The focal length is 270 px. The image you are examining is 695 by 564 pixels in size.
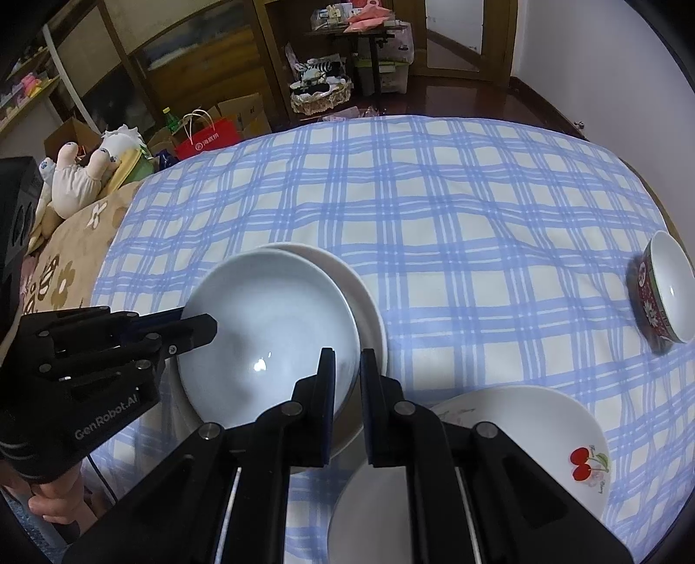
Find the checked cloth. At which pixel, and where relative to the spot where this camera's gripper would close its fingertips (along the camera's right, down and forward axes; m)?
[435, 217], offset (0.077, -0.098, 0.091)

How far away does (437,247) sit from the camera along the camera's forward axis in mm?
207

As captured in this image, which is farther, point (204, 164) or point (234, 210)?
point (204, 164)

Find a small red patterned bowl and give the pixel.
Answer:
(665, 291)

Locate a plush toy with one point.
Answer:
[83, 178]

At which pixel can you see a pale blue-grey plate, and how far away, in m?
(269, 330), 0.163 m

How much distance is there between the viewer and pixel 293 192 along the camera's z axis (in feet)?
0.875

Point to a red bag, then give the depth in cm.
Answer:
(209, 139), 73.9 cm

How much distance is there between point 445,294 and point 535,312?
0.075 m

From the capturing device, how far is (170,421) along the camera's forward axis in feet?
0.576

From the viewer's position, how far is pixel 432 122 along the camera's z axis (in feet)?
0.947

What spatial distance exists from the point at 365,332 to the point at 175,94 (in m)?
1.566

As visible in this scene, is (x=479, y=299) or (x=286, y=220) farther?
(x=286, y=220)

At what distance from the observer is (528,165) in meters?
0.238

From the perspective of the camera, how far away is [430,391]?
0.530 feet

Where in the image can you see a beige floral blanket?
(57, 269)

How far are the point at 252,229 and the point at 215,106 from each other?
1.165 meters

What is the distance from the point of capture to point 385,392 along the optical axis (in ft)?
0.298

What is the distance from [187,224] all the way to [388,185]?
0.809 feet

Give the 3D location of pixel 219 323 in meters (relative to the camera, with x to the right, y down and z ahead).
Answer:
(-0.082, 0.023, 0.158)

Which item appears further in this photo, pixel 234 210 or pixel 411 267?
pixel 234 210

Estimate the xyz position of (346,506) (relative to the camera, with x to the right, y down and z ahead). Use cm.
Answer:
(0.0, 12.0, 11.0)

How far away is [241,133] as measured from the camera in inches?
33.54
